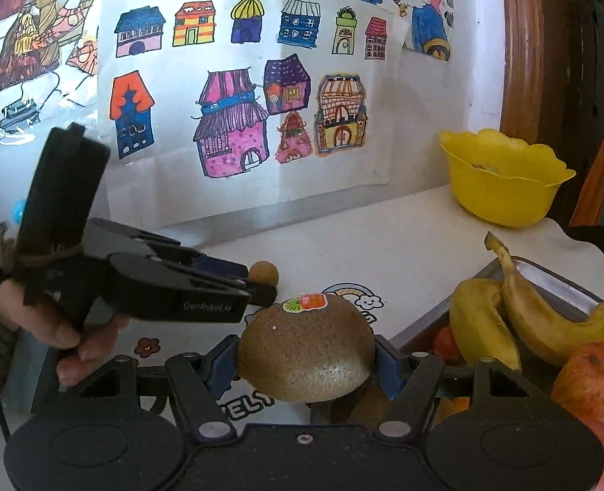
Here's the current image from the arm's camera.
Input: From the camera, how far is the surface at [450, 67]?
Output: 41.4 cm from the camera.
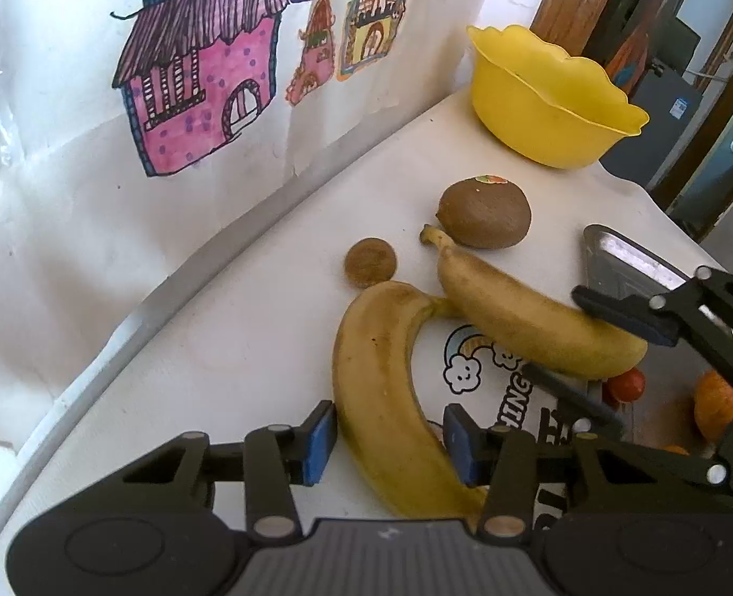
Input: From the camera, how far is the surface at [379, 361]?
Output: 14.9 cm from the camera.
